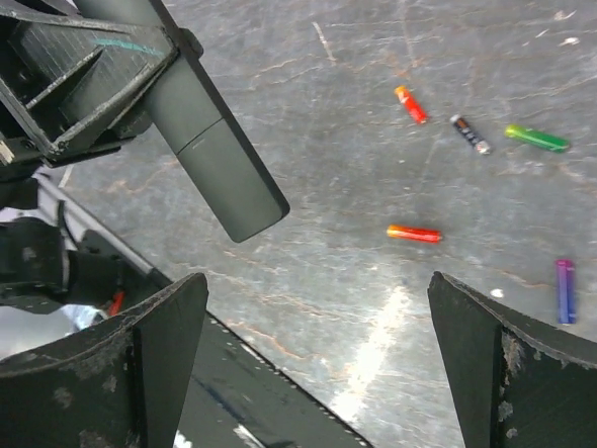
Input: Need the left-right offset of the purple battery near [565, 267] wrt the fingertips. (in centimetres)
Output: right: 16.8 centimetres
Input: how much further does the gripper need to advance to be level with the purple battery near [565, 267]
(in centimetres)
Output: about 6.9 centimetres
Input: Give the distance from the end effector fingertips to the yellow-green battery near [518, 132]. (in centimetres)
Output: about 23.2 centimetres
